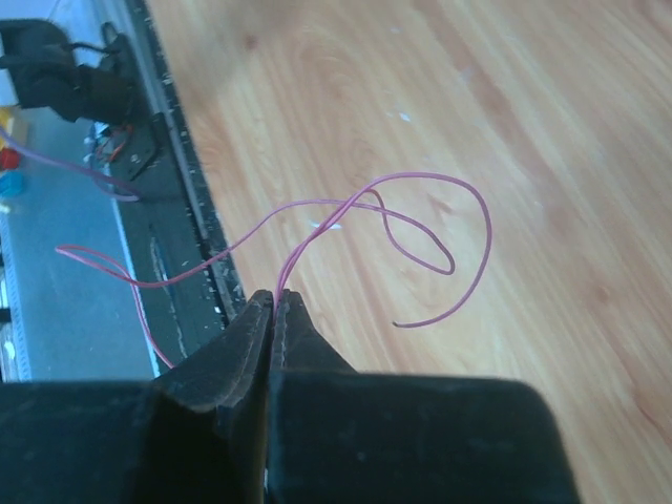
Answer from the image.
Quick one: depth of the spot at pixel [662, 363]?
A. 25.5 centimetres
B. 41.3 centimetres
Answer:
A
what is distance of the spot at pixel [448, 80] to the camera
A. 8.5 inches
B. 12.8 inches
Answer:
B
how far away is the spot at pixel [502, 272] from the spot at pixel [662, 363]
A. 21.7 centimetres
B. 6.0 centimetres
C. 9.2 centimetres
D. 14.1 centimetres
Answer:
C
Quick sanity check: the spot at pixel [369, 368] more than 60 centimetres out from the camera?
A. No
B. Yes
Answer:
A
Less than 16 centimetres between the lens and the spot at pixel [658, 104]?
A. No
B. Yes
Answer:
A
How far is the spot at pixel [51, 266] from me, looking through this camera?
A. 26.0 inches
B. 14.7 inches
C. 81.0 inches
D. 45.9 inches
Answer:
A
